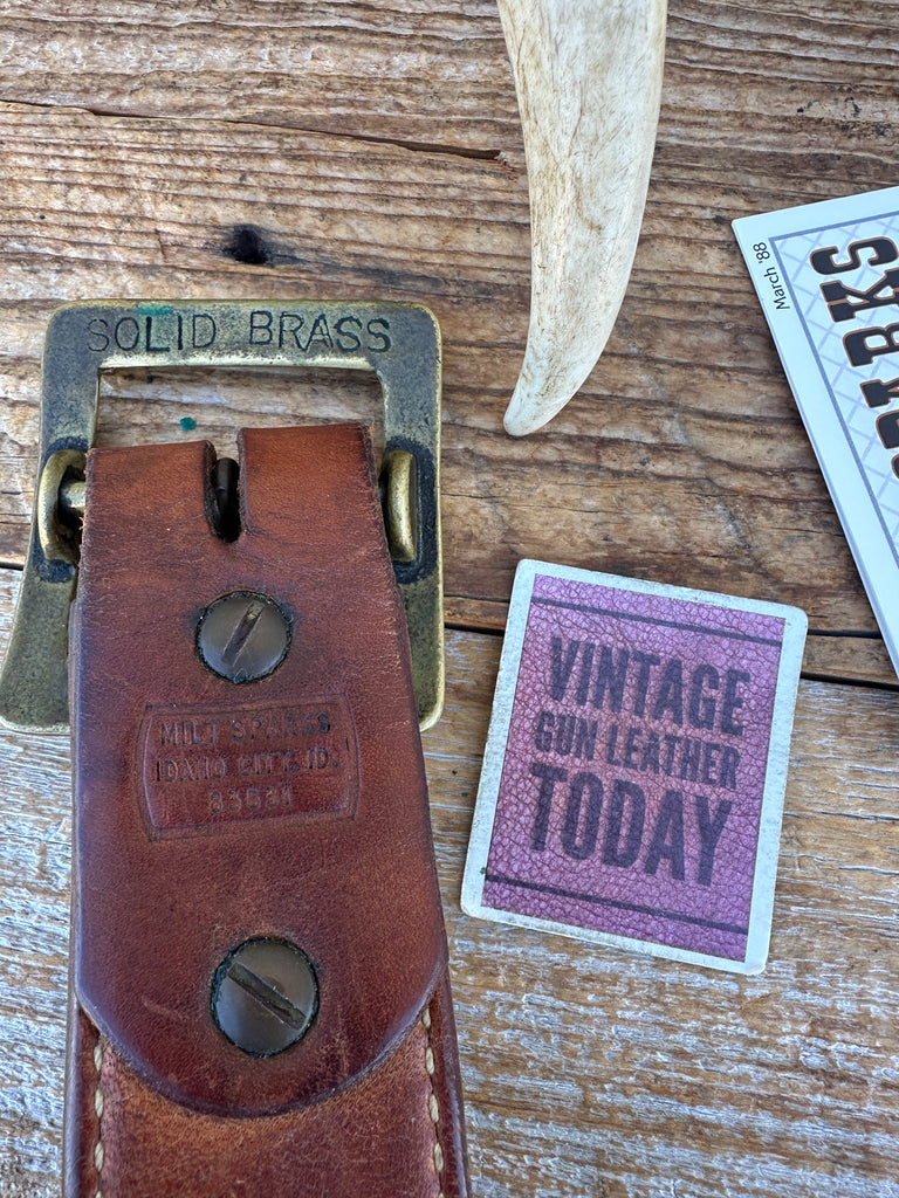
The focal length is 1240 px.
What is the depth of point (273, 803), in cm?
12.9
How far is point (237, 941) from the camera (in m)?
0.126
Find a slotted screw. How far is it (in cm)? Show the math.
Position in the image: (265, 996)
Opposite edges: (255, 1055), (273, 938)
Span in the image = √((273 − 255)² + (1055 − 938)²) = 118 px
Actual span ≈ 1.2 cm
Distance = focal length × actual span / span in the image = 1240 × 1.2 / 118 = 12.6 cm
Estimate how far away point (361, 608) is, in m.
0.136
